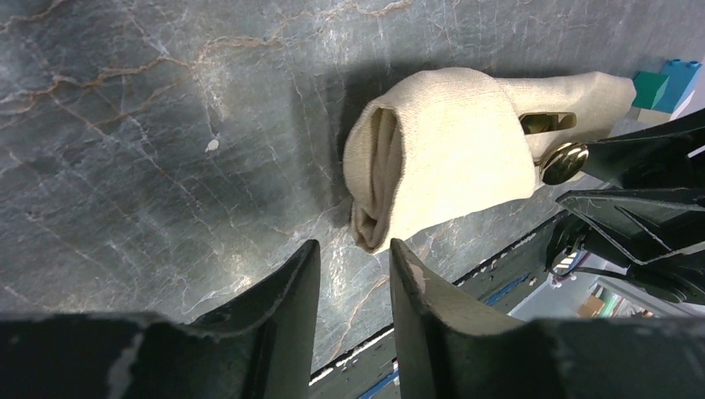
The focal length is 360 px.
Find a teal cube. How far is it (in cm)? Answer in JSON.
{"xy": [649, 82], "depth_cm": 36.3}
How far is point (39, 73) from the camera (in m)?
0.09
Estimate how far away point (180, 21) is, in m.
0.10
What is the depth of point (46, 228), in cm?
10.2
